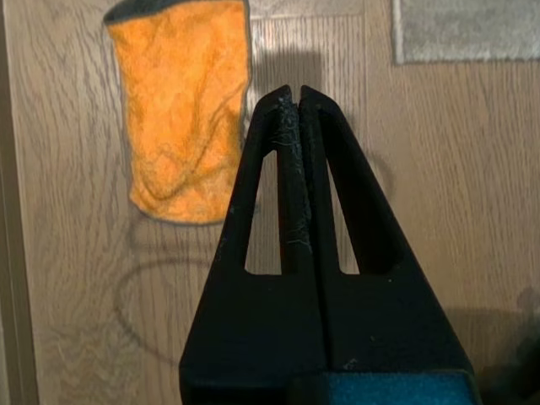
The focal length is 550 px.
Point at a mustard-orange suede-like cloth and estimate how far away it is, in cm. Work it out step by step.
Location: (182, 45)
Opposite edges: (176, 4), (190, 223)
Span in the image = sqrt((190 - 176)**2 + (223 - 4)**2) = 219 px
Actual span ~ 22.3 cm
Depth = focal length * actual span / span in the image = 550 * 22.3 / 219 = 56.0 cm
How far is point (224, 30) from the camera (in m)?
0.559
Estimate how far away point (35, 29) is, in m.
0.565
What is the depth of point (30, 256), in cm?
59.2
